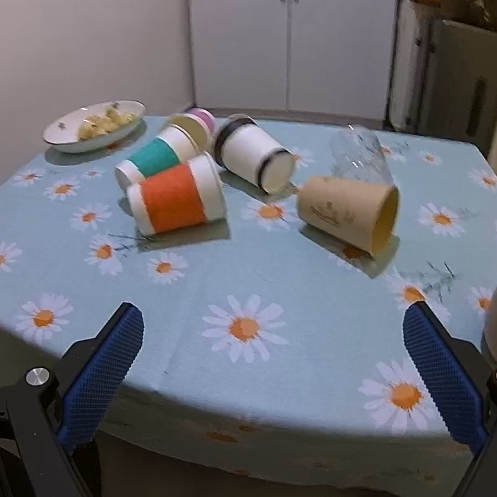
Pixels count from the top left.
To spot the beige cup near <353, 210> near the beginning of an edge-to-edge sweep of the photo, should the sweep begin at the left or right edge?
a: left b: right
-> b
If the centre marker had to be moved to sit on the beige cup near <353, 210>, should the marker go left or right?
a: left b: right
-> b
